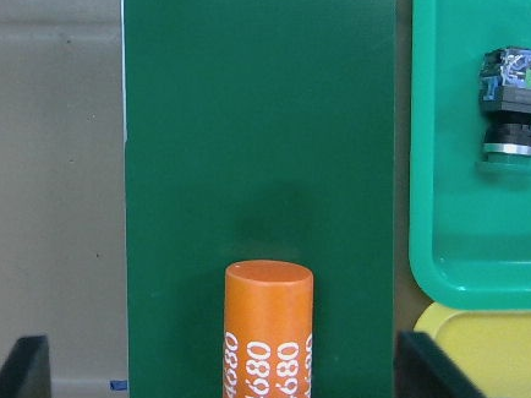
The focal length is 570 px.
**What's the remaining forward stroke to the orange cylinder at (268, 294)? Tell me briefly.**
About 4 inches along the axis.

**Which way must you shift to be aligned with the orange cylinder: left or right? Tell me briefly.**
That's right.

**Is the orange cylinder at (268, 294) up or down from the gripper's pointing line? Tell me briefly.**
Move the gripper down.

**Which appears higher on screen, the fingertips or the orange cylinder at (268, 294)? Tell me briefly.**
The orange cylinder at (268, 294) is higher in the camera image.

